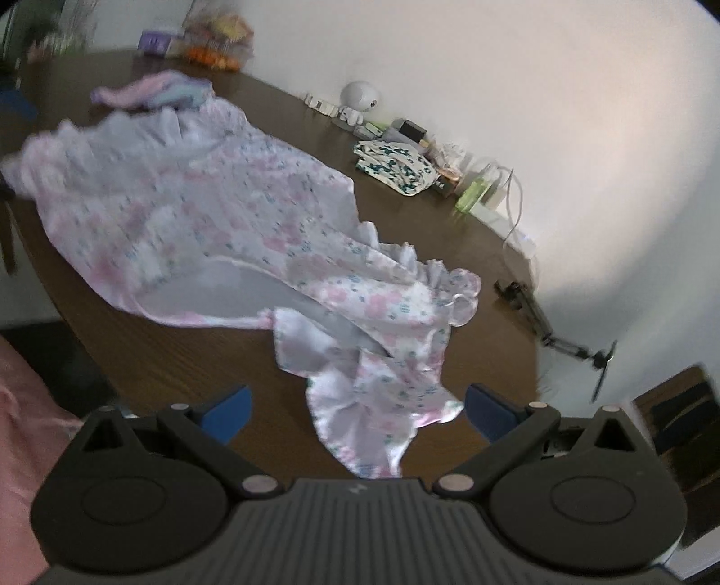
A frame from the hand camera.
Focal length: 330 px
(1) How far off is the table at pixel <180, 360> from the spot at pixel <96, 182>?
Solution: Straight line: 227 mm.
